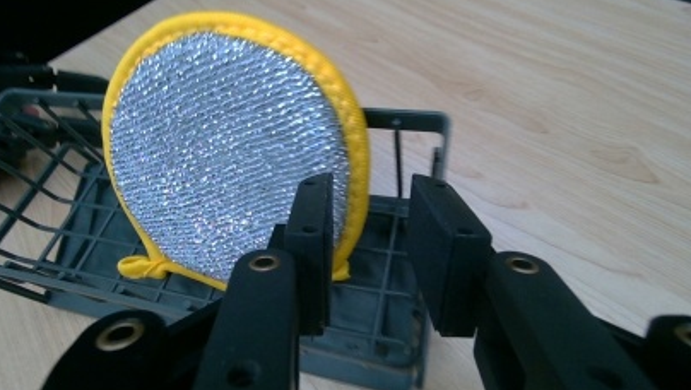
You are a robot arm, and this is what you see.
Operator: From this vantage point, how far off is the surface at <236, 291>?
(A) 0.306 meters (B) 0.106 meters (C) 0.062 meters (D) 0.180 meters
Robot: C
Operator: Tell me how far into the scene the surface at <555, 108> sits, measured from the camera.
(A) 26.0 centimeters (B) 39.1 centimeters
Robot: A
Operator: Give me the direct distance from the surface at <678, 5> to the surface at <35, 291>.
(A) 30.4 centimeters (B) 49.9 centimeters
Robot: B
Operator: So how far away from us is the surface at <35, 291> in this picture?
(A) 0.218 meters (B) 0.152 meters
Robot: A
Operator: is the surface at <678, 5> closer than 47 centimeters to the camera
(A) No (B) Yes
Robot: B
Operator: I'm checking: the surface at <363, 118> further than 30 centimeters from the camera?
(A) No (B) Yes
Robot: A
